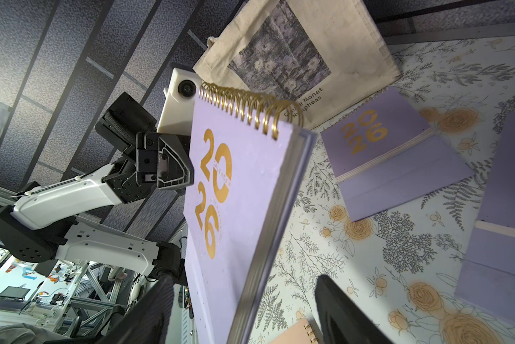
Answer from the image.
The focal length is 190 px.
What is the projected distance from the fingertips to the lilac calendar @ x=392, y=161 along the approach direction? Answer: Around 22.9 centimeters forward.
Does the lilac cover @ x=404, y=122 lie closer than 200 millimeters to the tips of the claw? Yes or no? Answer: no
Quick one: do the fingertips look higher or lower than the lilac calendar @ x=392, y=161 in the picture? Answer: In the picture, the fingertips appear lower than the lilac calendar @ x=392, y=161.
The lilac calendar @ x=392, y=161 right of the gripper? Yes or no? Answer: yes
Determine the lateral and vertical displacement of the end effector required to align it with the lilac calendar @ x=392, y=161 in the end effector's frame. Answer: It's 24.1 centimeters right and 3.3 centimeters down.
